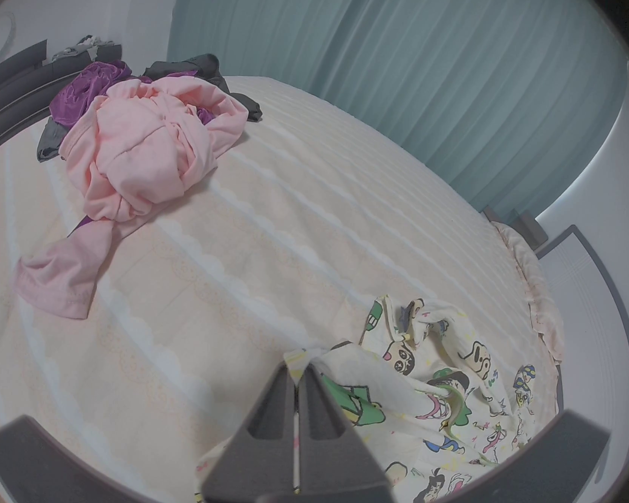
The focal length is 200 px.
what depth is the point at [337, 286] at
193 mm
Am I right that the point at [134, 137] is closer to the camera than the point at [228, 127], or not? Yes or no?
yes
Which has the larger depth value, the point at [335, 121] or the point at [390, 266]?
the point at [335, 121]
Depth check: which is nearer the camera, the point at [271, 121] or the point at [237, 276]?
the point at [237, 276]
